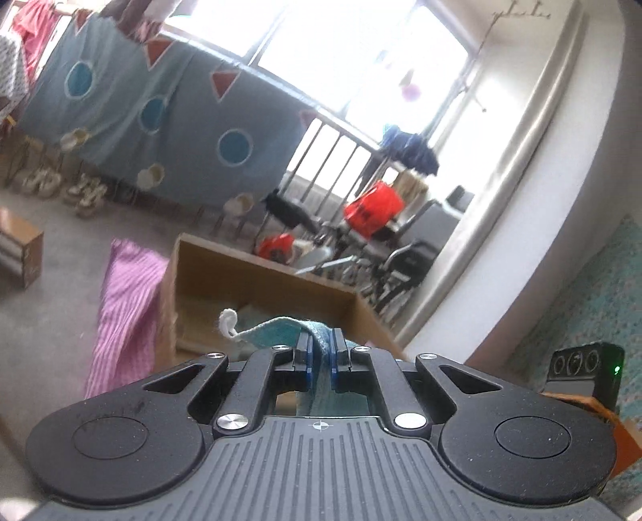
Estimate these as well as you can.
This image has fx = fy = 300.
Can you tell how far pixel (535, 363) is from the camera in meters?
That's 1.2 metres.

Range to pixel (336, 223) in meters?
It's 2.1 metres away.

Pixel (328, 27) — depth in meters?
1.5 metres from the camera.

I need the actual distance from pixel (364, 128) to pixel (115, 363), not the on-screen one. Measure in meters.
Around 2.1 metres, point to point.

Where along the depth axis is pixel (364, 128), counting from the camera in meters?
Roughly 2.0 metres from the viewpoint.

Let me know the depth of pixel (125, 232). Measure in meters.
Pixel (125, 232) sits about 1.3 metres away.

Where along the depth axis is pixel (566, 195), counting from the camera in meters?
0.8 metres.

